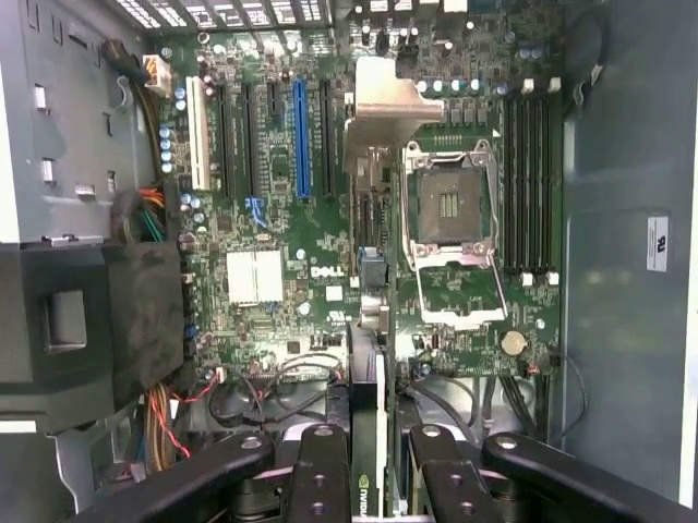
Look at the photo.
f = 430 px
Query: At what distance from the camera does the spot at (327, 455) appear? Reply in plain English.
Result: The spot at (327, 455) sits 93 millimetres from the camera.
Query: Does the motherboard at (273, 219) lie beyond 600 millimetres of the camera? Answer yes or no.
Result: no
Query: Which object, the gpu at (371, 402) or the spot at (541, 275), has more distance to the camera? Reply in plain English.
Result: For the gpu at (371, 402) versus the spot at (541, 275), the deeper object is the spot at (541, 275).
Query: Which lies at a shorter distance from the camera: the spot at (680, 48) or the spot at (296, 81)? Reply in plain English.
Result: Out of the spot at (680, 48) and the spot at (296, 81), closest to the camera is the spot at (680, 48).
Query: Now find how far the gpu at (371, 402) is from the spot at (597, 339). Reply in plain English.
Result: The spot at (597, 339) and the gpu at (371, 402) are 238 millimetres apart.
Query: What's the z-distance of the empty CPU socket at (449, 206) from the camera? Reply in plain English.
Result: From the viewpoint of this photo, the empty CPU socket at (449, 206) is 343 millimetres away.
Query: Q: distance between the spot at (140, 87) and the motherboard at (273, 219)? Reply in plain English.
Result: Measured point to point, the spot at (140, 87) and the motherboard at (273, 219) are 138 millimetres apart.
